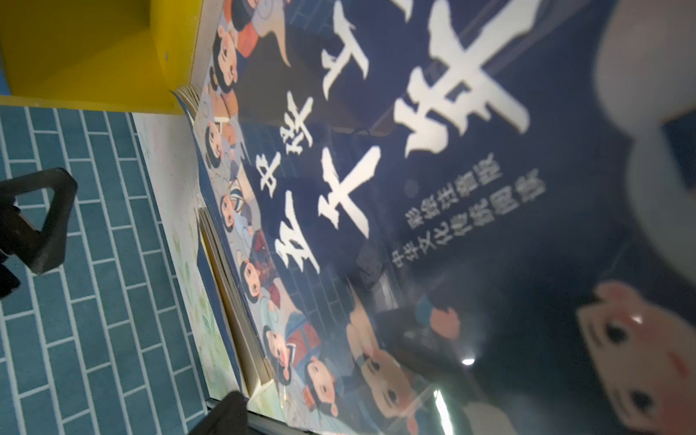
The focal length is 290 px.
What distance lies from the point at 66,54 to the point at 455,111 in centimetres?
40.3

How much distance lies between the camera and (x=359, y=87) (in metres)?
0.08

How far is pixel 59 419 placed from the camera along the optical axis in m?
0.52

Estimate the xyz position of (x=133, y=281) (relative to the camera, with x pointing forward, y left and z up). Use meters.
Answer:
(0.651, 0.456, -0.132)

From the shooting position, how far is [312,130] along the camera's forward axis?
10.0cm

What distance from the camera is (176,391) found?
61.7cm

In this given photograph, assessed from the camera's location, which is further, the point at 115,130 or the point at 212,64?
the point at 115,130

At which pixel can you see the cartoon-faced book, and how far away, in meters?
[393, 234], 0.078 meters

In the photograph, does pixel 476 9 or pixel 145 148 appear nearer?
pixel 476 9

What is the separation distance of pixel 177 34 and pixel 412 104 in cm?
32.2

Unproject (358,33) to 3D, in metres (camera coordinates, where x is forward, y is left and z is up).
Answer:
(0.078, -0.003, 0.044)

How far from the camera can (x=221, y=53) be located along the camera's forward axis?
5.56 inches

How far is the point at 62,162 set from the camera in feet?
2.19

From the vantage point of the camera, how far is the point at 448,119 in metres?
0.06

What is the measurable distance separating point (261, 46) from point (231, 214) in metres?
0.08

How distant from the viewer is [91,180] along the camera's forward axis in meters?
0.68

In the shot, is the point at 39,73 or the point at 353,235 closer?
the point at 353,235

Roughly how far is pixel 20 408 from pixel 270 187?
0.71 metres
